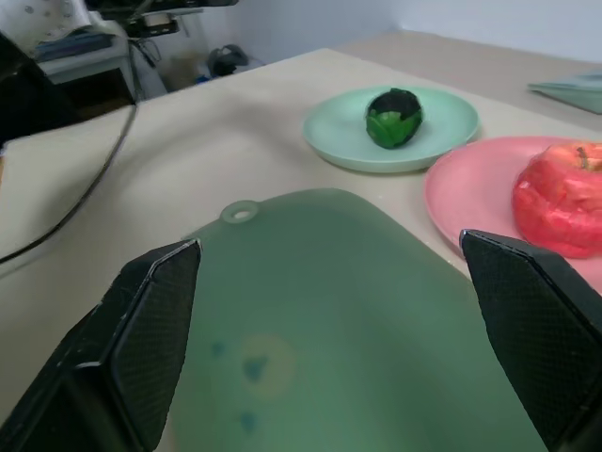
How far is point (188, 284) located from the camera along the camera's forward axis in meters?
0.088

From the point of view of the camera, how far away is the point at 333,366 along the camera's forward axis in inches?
8.66

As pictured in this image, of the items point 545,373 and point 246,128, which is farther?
point 246,128

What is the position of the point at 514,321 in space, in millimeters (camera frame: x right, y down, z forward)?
(45, 20, 77)

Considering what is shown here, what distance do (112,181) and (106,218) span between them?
0.082 metres

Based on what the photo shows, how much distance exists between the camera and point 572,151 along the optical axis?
258 mm

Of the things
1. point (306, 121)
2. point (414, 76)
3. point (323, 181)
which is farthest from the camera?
point (414, 76)

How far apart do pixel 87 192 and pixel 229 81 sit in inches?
14.65

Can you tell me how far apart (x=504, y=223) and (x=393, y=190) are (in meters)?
0.100

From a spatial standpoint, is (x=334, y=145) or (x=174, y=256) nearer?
(x=174, y=256)

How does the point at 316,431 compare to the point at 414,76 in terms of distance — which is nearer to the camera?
the point at 316,431

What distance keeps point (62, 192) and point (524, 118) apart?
1.793ft

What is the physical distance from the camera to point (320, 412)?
20.0 centimetres

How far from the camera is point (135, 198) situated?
0.411 metres

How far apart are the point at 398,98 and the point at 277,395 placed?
31.4cm

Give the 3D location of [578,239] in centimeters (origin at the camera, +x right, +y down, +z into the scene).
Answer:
(18.3, 0.9, 23.9)

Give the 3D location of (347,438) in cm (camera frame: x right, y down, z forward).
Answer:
(2.6, 10.8, 18.7)

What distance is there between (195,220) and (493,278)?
0.312 m

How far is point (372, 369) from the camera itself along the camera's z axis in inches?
8.38

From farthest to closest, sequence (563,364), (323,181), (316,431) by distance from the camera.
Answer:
(323,181)
(316,431)
(563,364)

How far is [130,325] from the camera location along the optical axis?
0.061 m

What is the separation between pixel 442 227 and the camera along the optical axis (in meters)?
0.292

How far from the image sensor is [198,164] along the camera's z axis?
0.453 meters
